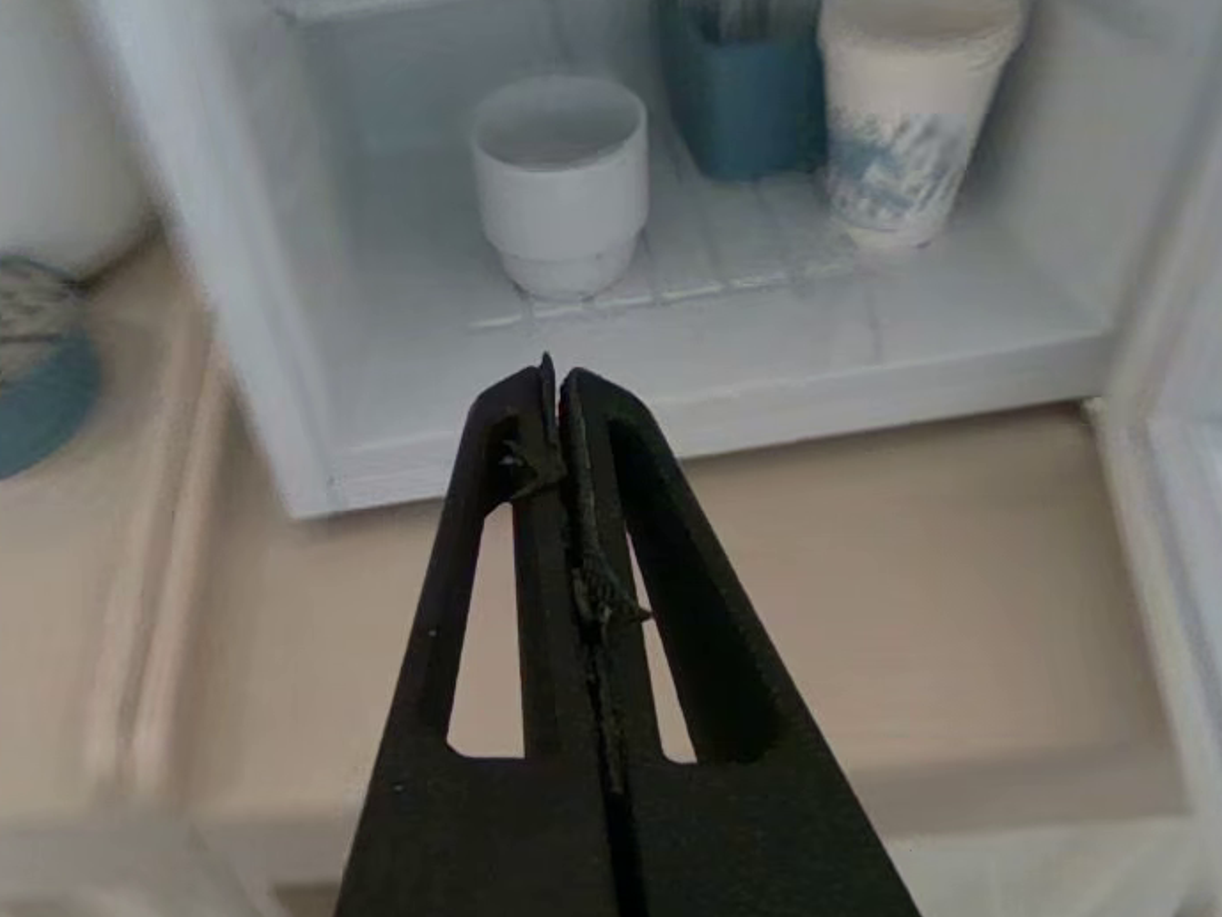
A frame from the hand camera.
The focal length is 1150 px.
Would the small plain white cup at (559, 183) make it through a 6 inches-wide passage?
yes
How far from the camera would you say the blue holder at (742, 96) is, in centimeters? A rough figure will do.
Somewhere near 49 centimeters.
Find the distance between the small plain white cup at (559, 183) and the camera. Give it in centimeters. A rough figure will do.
I'd estimate 45 centimeters.
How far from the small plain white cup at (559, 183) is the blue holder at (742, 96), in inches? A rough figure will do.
Somewhere around 4 inches.
